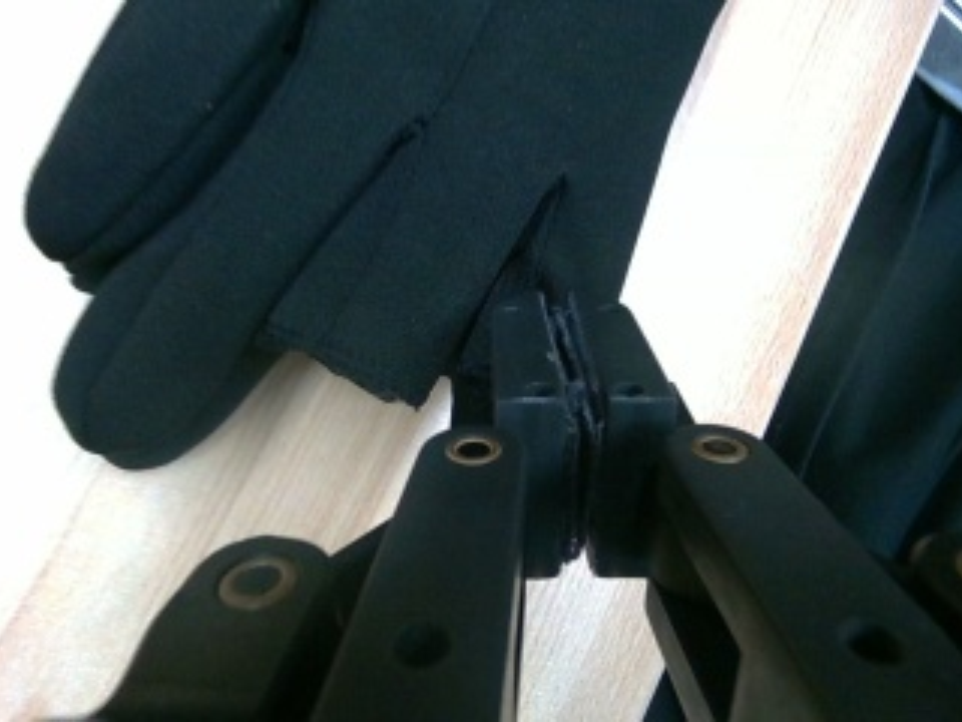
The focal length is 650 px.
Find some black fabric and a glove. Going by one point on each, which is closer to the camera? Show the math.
Black fabric: at (960, 419), depth ≈ 20.7 cm
Glove: at (341, 166), depth ≈ 13.1 cm
Depths: 13.1 < 20.7
Closer: glove
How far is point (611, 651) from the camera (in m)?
0.155
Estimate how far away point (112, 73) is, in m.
0.116
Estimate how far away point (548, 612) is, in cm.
15.1
